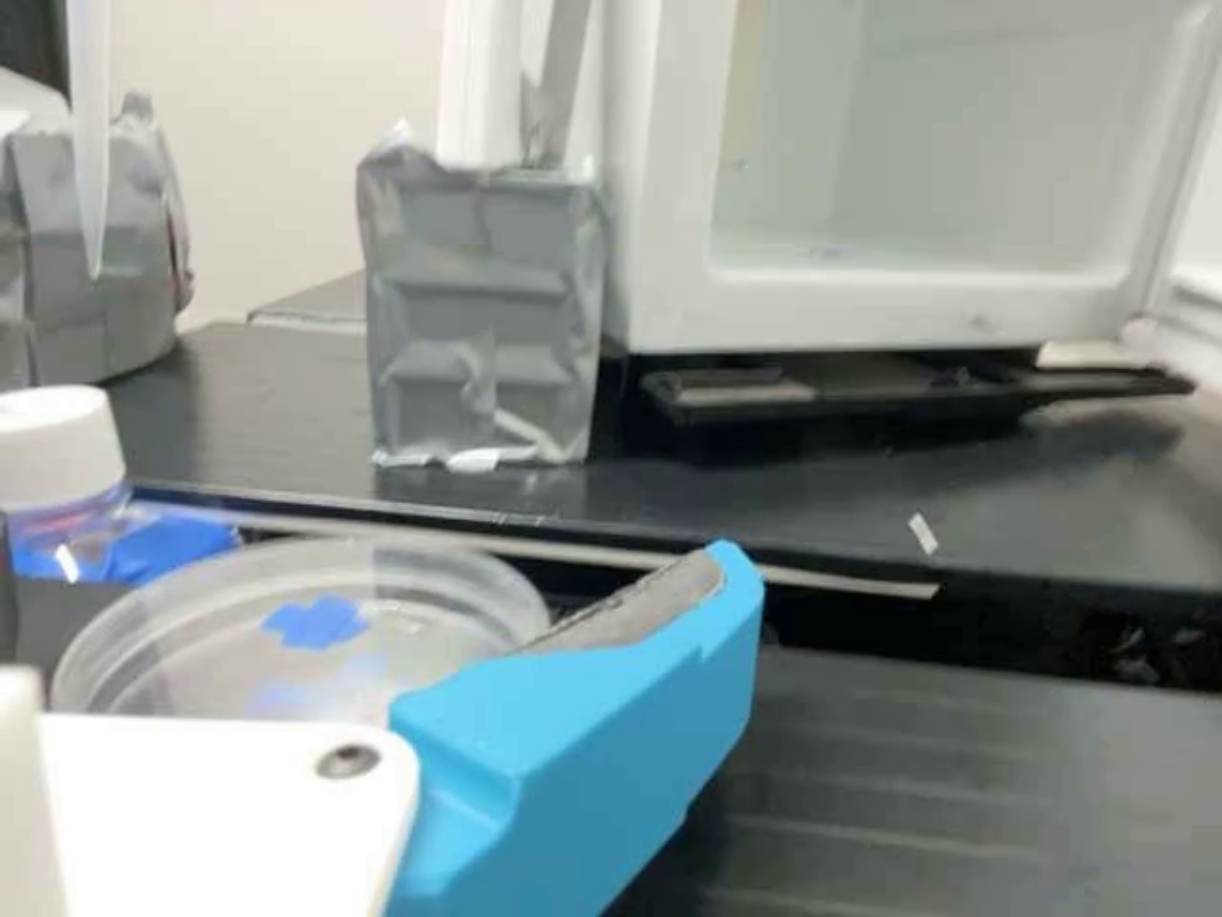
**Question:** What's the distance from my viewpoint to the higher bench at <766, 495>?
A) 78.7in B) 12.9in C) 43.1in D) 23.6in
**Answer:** B) 12.9in

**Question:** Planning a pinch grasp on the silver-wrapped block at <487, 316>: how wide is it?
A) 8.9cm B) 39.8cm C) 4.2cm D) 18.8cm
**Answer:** A) 8.9cm

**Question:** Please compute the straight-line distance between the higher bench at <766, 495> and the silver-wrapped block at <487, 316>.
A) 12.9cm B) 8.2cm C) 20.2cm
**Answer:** A) 12.9cm

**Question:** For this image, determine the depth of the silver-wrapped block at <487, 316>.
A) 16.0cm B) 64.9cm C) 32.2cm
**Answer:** C) 32.2cm

